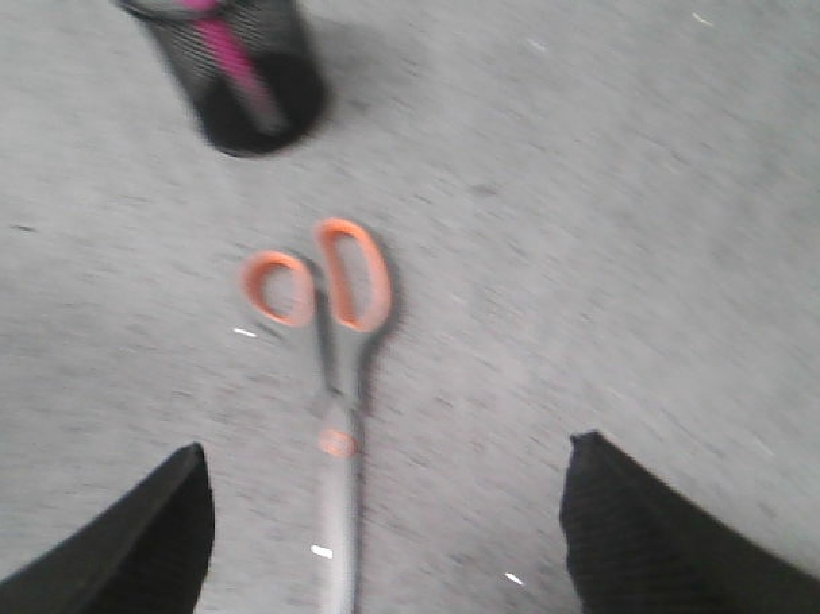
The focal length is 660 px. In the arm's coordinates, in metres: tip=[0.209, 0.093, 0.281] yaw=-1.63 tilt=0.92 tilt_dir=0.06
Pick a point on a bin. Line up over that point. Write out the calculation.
Bin: at (295, 81)
Going straight down, the gripper lands at: (466, 612)
Gap right in the picture ≈ -0.067 m
Gap up in the picture ≈ 0.265 m
Picture right, in the arm's axes = (cos(yaw), sin(yaw)) = (cos(-1.63), sin(-1.63)) = (-0.059, -0.998)
Picture up, in the arm's axes = (-sin(yaw), cos(yaw)) = (0.998, -0.059)
Move = gap right × picture right + gap up × picture up = -0.067 × (-0.059, -0.998) + 0.265 × (0.998, -0.059) = (0.268, 0.051) m
Target = tip + move = (0.209, 0.093) + (0.268, 0.051) = (0.477, 0.144) m
Length of the move = √(0.268² + 0.051²) = 0.273 m
Lined up already (within 0.02 m)? 0.273 ≥ 0.02, so no
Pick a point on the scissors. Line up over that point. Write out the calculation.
Scissors: at (337, 351)
Going straight down, the gripper lands at: (466, 612)
Gap right in the picture ≈ -0.050 m
Gap up in the picture ≈ 0.114 m
Picture right, in the arm's axes = (cos(yaw), sin(yaw)) = (cos(-1.63), sin(-1.63)) = (-0.059, -0.998)
Picture up, in the arm's axes = (-sin(yaw), cos(yaw)) = (0.998, -0.059)
Move = gap right × picture right + gap up × picture up = -0.050 × (-0.059, -0.998) + 0.114 × (0.998, -0.059) = (0.117, 0.043) m
Target = tip + move = (0.209, 0.093) + (0.117, 0.043) = (0.326, 0.136) m
Length of the move = √(0.117² + 0.043²) = 0.125 m
Lined up already (within 0.02 m)? 0.125 ≥ 0.02, so no
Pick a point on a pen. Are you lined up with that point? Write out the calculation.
Pen: at (233, 56)
Going straight down, the gripper lands at: (466, 612)
Gap right in the picture ≈ -0.087 m
Gap up in the picture ≈ 0.246 m
Picture right, in the arm's axes = (cos(yaw), sin(yaw)) = (cos(-1.63), sin(-1.63)) = (-0.059, -0.998)
Picture up, in the arm's axes = (-sin(yaw), cos(yaw)) = (0.998, -0.059)
Move = gap right × picture right + gap up × picture up = -0.087 × (-0.059, -0.998) + 0.246 × (0.998, -0.059) = (0.251, 0.072) m
Target = tip + move = (0.209, 0.093) + (0.251, 0.072) = (0.460, 0.165) m
Length of the move = √(0.251² + 0.072²) = 0.261 m
Lined up (within 0.02 m)? 0.261 ≥ 0.02, so no
